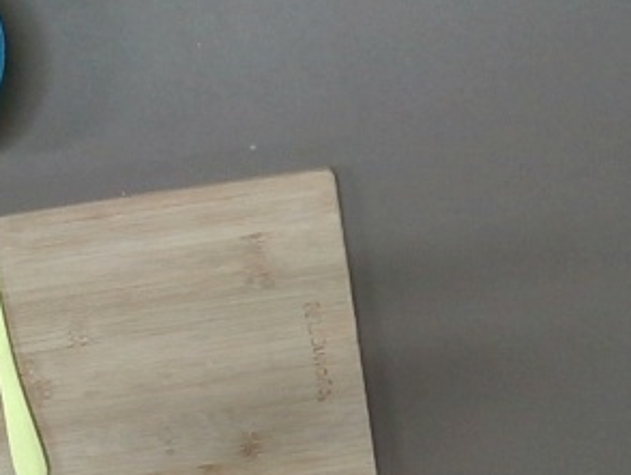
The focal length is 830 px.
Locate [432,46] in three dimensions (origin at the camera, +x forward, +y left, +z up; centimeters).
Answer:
(52.9, -7.4, 12.1)

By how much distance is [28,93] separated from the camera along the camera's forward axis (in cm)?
52.6

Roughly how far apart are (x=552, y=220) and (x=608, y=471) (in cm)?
18.2

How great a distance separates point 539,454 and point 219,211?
275 mm

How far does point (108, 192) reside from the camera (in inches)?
21.12

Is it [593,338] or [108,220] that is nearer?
[108,220]

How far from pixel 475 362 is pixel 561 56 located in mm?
207

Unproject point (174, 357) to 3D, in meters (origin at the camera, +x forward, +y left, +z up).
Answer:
(0.543, 0.092, -0.079)

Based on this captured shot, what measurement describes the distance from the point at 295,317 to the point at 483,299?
0.126 m

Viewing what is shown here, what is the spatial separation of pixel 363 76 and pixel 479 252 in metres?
0.138

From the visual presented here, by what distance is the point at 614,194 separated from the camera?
54.8cm

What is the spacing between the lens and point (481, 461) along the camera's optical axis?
573mm

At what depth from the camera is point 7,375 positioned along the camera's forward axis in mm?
539

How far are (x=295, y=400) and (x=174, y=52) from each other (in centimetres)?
23.8

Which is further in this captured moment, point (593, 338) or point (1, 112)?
point (593, 338)

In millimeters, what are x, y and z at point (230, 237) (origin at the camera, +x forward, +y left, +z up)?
(532, 54, 0)

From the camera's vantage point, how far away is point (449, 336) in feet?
1.833

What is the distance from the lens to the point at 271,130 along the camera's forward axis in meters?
0.534

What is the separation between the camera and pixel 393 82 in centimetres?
53.2

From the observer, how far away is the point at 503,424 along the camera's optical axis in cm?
56.9
